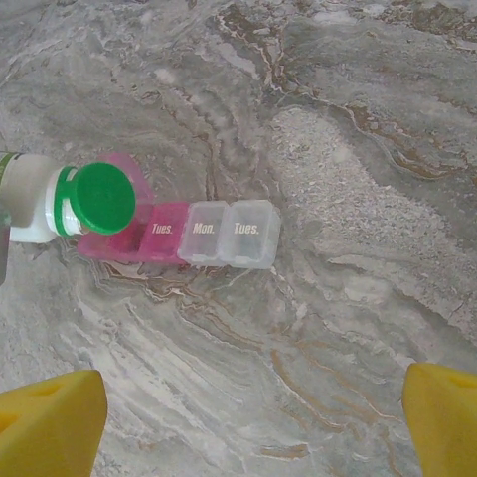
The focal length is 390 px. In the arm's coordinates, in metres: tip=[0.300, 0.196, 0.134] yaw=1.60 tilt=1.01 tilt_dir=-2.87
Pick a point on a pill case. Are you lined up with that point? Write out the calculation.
Pill case: pixel (199, 234)
Where the gripper would land if lowered straight down: (340, 421)
Error right in the picture ≈ -0.068 m
Error up in the picture ≈ 0.106 m
Picture right, in the arm's axes = (cos(yaw), sin(yaw)) = (cos(1.60), sin(1.60)) = (-0.029, 1.000)
Picture up, in the arm's axes = (-sin(yaw), cos(yaw)) = (-1.000, -0.029)
Move = error right · picture right + error up · picture up = -0.068 · (-0.029, 1.000) + 0.106 · (-1.000, -0.029) = (-0.104, -0.071) m
Goal = tip + move = (0.300, 0.196) + (-0.104, -0.071) = (0.196, 0.125) m
Distance to move = √((-0.104)² + (-0.071)²) = 0.126 m
Lined up (within 0.02 m)? 0.126 ≥ 0.02, so no
